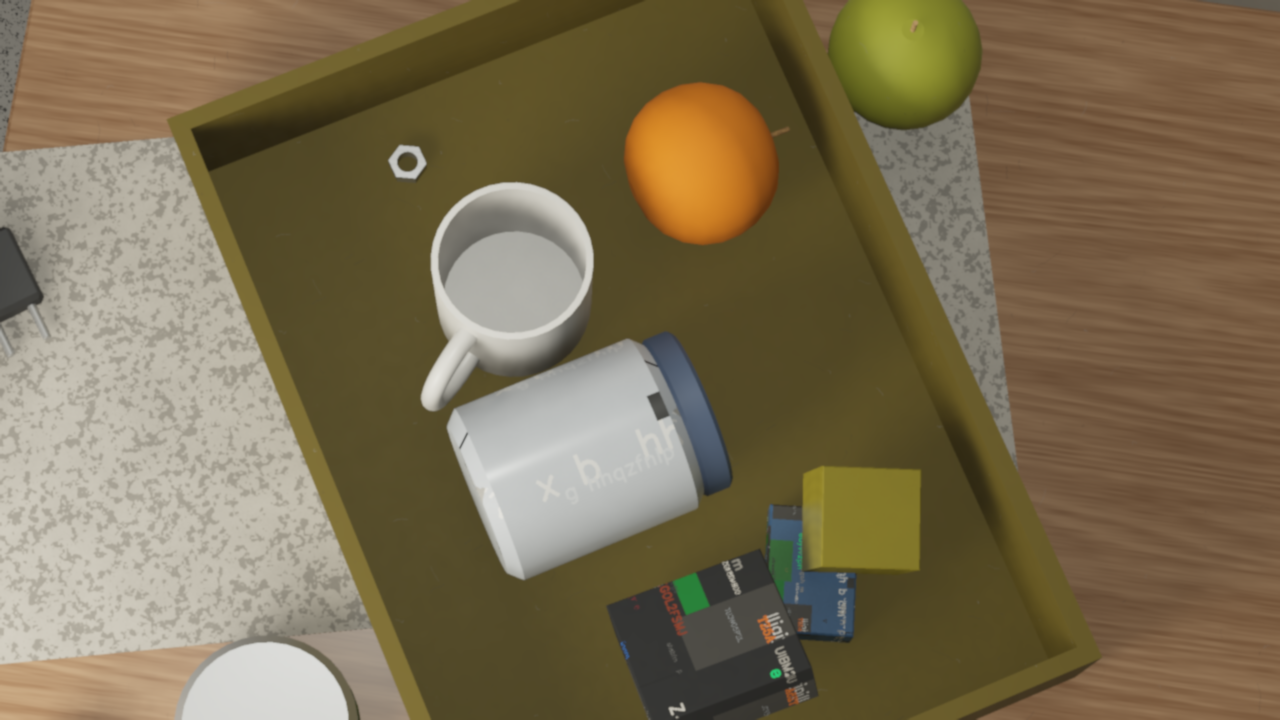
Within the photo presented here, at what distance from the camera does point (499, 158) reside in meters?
1.50

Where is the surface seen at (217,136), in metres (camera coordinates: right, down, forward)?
(-0.201, -0.107, 1.450)

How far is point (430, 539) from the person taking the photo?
1457 mm

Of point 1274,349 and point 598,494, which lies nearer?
point 598,494

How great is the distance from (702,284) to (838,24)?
0.14m

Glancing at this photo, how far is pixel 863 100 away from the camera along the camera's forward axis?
1467 millimetres

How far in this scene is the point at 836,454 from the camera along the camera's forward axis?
1472mm

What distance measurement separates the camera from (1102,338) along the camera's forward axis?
1.49 m

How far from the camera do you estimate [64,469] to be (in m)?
1.46

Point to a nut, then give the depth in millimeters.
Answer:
[407, 153], 1494 millimeters

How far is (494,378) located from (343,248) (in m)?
0.10

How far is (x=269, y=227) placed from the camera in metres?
1.49

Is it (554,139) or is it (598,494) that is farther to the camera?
(554,139)

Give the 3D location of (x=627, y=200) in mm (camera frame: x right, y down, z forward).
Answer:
(-6, -79, 1497)

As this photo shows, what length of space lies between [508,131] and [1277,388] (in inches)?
15.68

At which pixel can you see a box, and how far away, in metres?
(714,645), 1.386 metres

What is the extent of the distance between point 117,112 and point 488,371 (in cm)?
22.7

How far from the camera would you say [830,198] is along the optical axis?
1.50 metres
